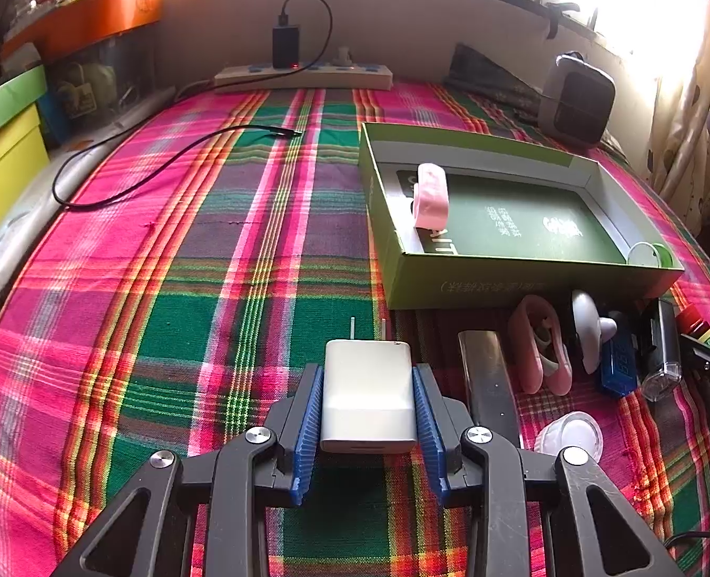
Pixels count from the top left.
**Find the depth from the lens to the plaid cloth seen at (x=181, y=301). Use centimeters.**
14.7 centimeters

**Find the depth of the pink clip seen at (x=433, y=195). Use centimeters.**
17.6 centimeters

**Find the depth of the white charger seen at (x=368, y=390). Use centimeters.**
10.6 centimeters

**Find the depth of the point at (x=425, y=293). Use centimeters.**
14.2 centimeters

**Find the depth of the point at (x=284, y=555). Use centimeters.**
8.2 centimeters

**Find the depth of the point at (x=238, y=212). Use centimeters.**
19.3 centimeters

